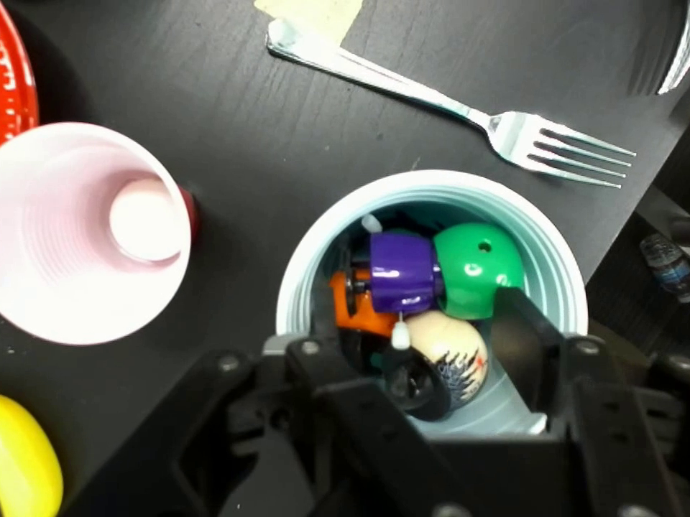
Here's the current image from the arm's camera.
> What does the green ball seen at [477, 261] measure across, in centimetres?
About 2.6cm across.
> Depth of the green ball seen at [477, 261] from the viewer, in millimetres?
171mm, roughly.
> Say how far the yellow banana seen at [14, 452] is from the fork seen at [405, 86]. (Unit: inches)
Best guess: 10.9in.
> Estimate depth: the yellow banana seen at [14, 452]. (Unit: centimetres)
It's about 27.1cm away.
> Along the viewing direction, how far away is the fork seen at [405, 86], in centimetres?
I'd say 27.2cm.
